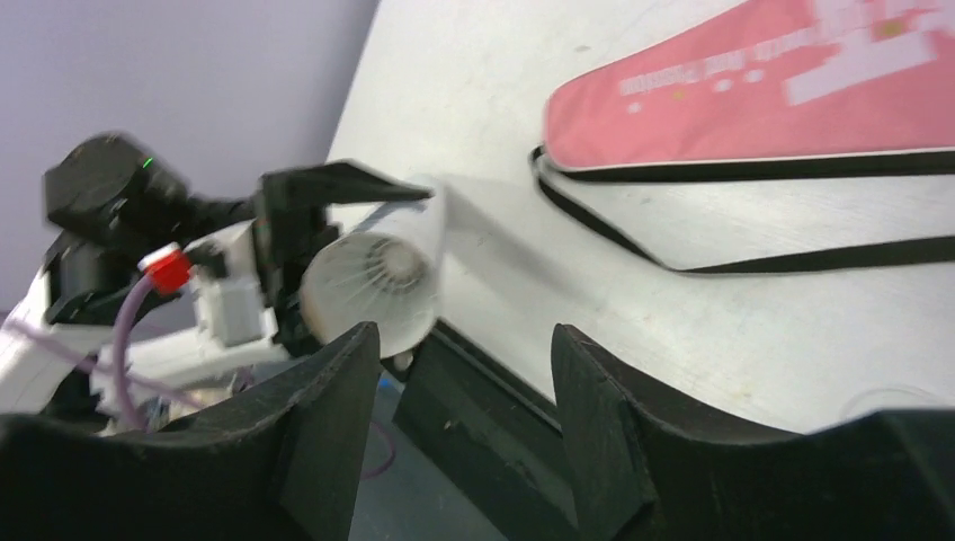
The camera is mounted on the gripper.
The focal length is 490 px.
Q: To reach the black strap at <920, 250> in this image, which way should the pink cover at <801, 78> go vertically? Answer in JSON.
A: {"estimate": "down"}
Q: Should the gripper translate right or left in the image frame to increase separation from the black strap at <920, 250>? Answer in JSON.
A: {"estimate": "left"}
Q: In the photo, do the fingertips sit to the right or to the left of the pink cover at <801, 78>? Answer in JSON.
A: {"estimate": "left"}
